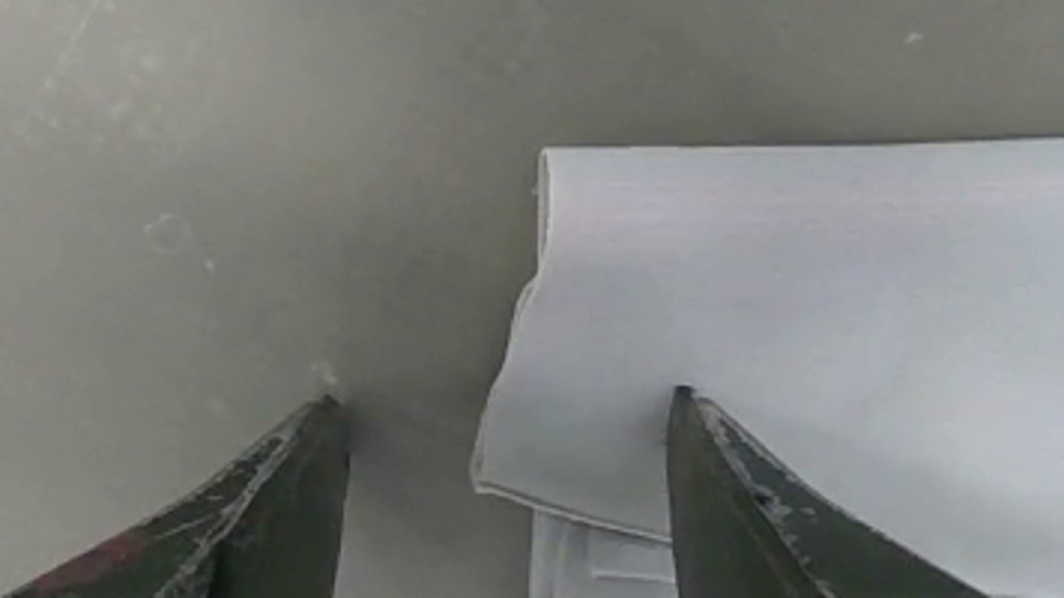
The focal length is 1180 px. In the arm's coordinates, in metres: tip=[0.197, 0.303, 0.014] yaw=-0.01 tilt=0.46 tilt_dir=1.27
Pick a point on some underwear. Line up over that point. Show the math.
Underwear: at (1017, 345)
Spot straight below the gripper: (503, 412)
Gap right in the picture ≈ 0.067 m
Gap up in the picture ≈ 0.009 m
Picture right, in the arm's axes = (cos(yaw), sin(yaw)) = (cos(-0.01), sin(-0.01)) = (1.000, -0.010)
Picture up, in the arm's axes = (-sin(yaw), cos(yaw)) = (0.010, 1.000)
Move = gap right · picture right + gap up · picture up = 0.067 · (1.000, -0.010) + 0.009 · (0.010, 1.000) = (0.067, 0.008) m
New position = tip + move = (0.197, 0.303) + (0.067, 0.008) = (0.264, 0.311) m
Distance to move = √(0.067² + 0.008²) = 0.067 m
Lined up to begin with (within 0.02 m)? 0.067 ≥ 0.02, so no
